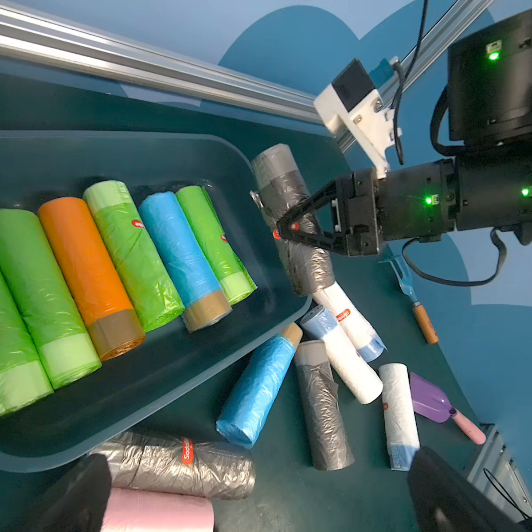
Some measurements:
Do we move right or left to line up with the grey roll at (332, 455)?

right

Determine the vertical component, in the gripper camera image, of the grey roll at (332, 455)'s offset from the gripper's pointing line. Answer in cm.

down 23.9 cm

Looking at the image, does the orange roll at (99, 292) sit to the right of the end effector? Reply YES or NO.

NO

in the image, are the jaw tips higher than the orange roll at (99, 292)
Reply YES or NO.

NO

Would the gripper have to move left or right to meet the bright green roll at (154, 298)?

left

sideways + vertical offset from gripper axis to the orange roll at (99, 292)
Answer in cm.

left 14.0 cm, down 3.6 cm

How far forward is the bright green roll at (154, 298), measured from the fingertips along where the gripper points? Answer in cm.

approximately 18.3 cm

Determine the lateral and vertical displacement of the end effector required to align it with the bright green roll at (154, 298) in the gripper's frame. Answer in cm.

left 9.6 cm, down 4.9 cm

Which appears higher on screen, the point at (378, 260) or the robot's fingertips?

the point at (378, 260)

